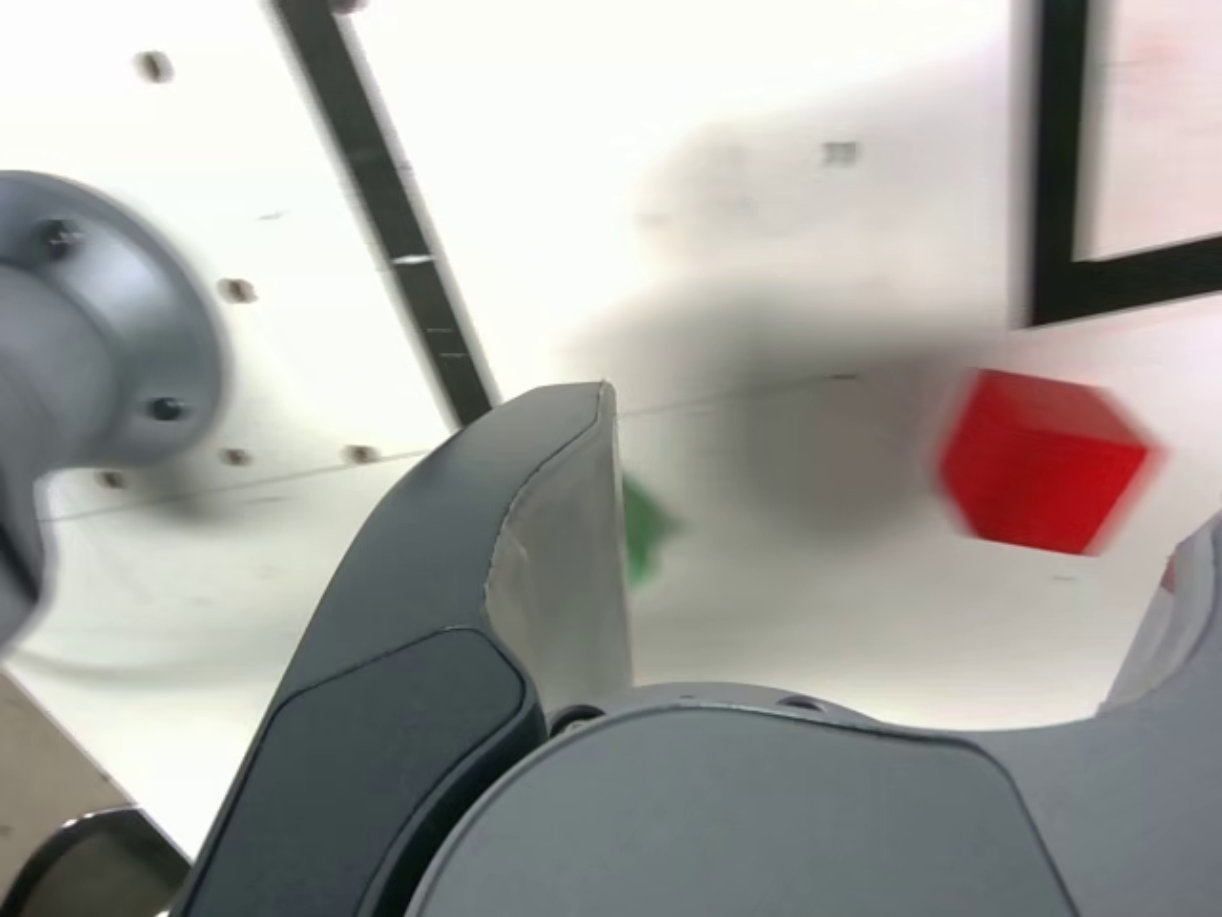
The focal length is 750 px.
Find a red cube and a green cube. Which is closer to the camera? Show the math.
Red cube: pixel (1043, 463), depth ≈ 20.8 cm
Green cube: pixel (648, 532), depth ≈ 28.6 cm
Comparison: 20.8 < 28.6
Closer: red cube
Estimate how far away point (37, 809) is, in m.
1.020
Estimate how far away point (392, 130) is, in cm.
21.5
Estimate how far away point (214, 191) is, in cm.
23.0
